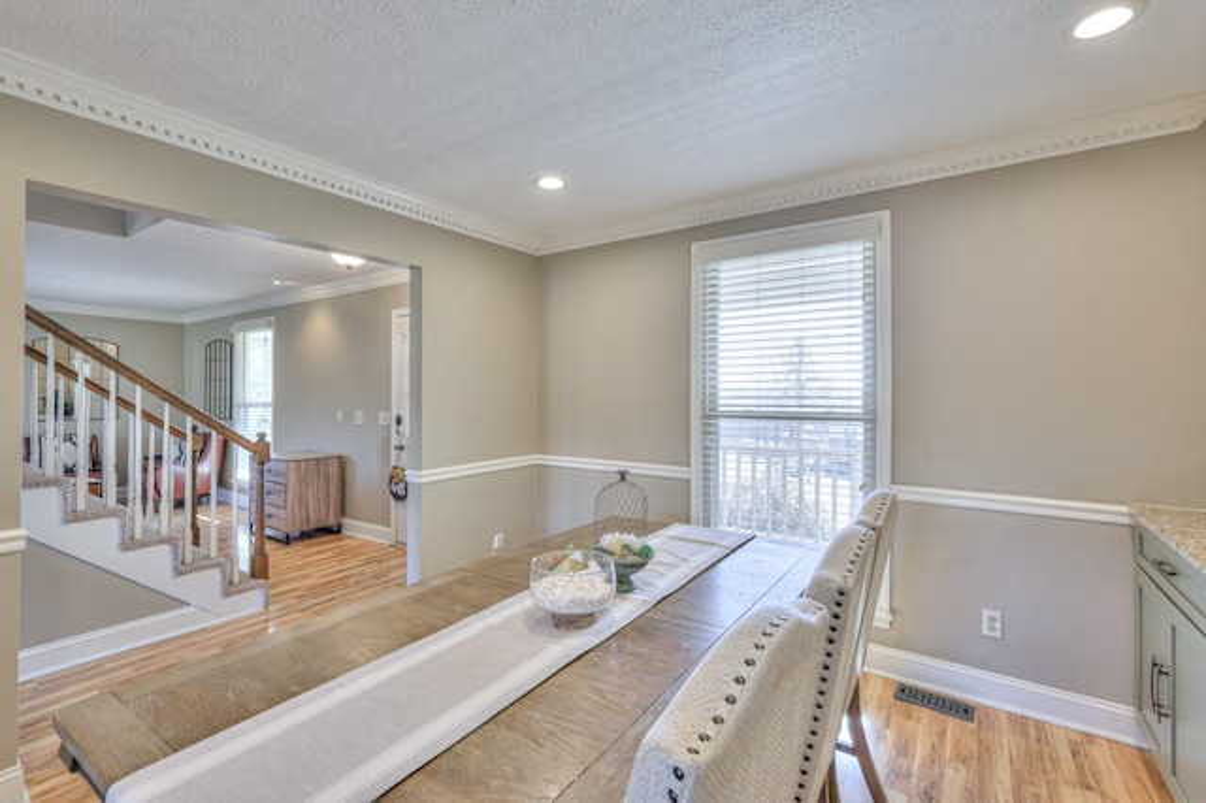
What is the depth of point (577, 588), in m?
1.421
